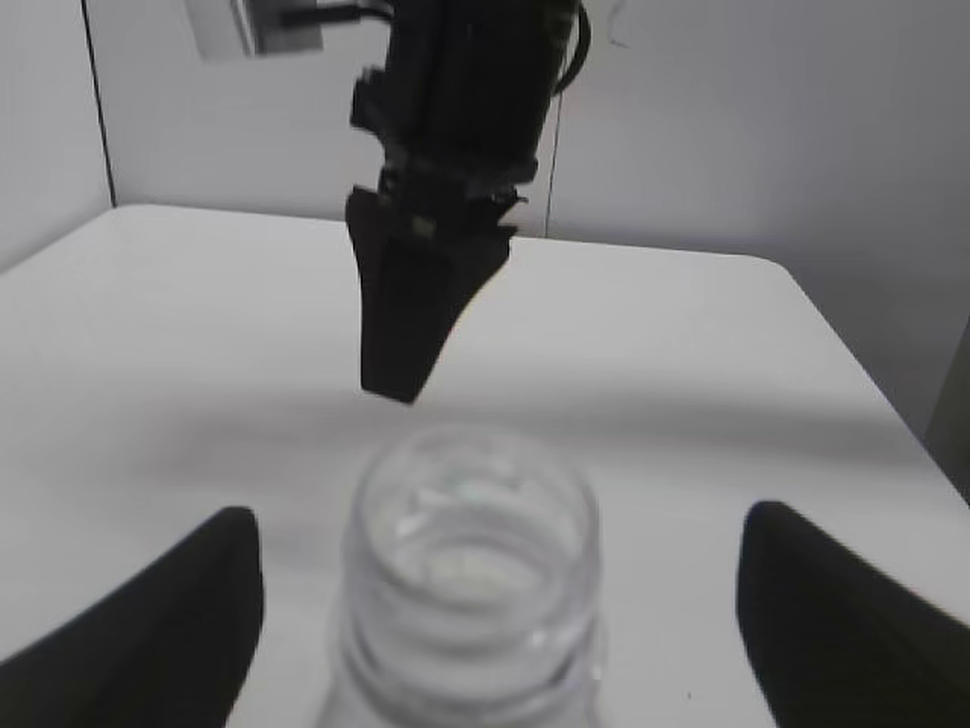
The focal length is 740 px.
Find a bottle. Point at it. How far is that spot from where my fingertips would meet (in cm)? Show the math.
Where the fingertips would meet: pixel (501, 559), depth ≈ 12.0 cm
Bottle: pixel (470, 610), depth ≈ 28.7 cm
Ahead = object depth − fingertip depth = 28.7 − 12.0 = 16.7 cm
Right of the fingertips ≈ -0.8 cm
Down from the fingertips ≈ 6.9 cm
Straight-line distance = √(ahead² + right² + down²) = √(16.7² + (-0.8)² + 6.9²) = 18.1 cm
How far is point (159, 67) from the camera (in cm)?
63.7
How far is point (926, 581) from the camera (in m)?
0.32
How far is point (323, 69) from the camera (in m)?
0.63
